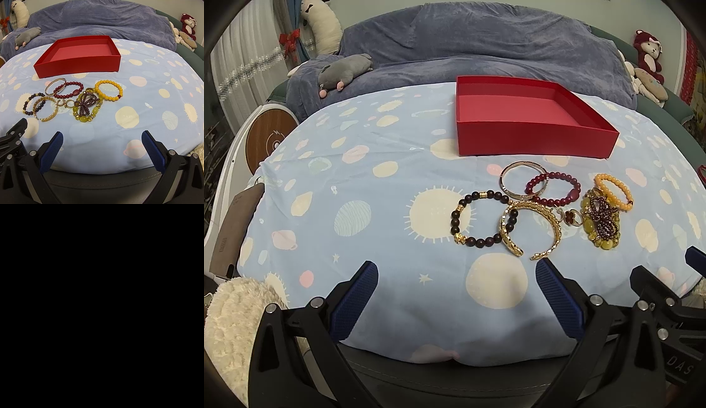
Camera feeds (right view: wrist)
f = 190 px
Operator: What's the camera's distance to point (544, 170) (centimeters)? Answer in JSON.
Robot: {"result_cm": 20.7}
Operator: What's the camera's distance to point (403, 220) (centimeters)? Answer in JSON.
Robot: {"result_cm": 18.5}
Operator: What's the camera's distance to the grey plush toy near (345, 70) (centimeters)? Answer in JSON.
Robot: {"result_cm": 79.8}
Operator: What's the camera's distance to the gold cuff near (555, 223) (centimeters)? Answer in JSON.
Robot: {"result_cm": 16.6}
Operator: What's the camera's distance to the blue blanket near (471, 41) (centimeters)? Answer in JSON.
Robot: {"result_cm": 93.3}
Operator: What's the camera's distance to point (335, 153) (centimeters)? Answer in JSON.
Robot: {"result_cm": 27.9}
